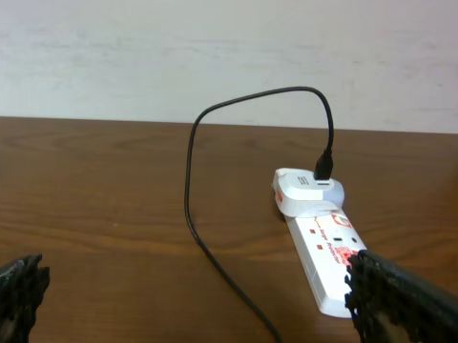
Query: how far from the white adapter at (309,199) are the gripper tips right now
Report lengths in cm.
Result: 26.5cm.
